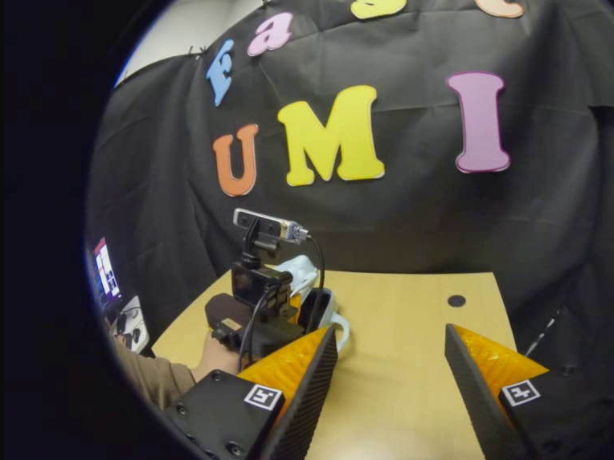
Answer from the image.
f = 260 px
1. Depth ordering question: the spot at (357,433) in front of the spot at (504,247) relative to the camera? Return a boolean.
True
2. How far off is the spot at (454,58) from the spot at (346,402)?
About 103 cm
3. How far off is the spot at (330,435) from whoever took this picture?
About 36 cm
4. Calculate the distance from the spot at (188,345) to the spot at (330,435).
About 53 cm
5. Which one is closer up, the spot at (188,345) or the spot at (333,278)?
The spot at (188,345)
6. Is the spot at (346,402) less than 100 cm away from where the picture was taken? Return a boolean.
True
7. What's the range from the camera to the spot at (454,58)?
About 52 cm
